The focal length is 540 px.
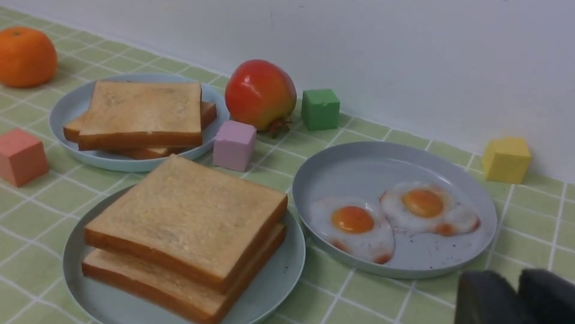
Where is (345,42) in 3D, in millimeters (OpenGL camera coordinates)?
(66, 136, -628)

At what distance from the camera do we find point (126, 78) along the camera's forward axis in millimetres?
660

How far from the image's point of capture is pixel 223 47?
0.72 metres

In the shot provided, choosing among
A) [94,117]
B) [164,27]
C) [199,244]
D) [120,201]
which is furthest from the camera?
[164,27]

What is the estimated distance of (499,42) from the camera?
0.55 metres

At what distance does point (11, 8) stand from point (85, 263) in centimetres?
62.3

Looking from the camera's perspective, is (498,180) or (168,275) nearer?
(168,275)

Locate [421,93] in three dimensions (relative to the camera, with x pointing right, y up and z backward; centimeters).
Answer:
(15.0, 7.6, -61.1)

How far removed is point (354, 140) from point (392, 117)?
0.205 feet

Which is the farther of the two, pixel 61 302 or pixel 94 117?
pixel 94 117

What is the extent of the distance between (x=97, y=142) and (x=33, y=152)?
56 millimetres

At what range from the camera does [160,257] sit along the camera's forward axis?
15.41 inches

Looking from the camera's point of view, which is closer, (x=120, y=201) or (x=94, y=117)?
(x=120, y=201)

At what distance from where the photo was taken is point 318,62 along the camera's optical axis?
2.156 ft

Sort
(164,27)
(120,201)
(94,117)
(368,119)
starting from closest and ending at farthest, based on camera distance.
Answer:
1. (120,201)
2. (94,117)
3. (368,119)
4. (164,27)

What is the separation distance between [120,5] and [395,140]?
43.0 cm

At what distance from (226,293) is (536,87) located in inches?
14.71

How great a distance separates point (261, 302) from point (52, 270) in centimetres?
16.7

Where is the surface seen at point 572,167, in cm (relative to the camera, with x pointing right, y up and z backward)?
(29.7, -0.6, -56.7)

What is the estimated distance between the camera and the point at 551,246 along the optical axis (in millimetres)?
487

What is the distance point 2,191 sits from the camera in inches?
19.71

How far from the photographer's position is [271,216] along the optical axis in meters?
0.43

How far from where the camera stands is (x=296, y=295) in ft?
1.38
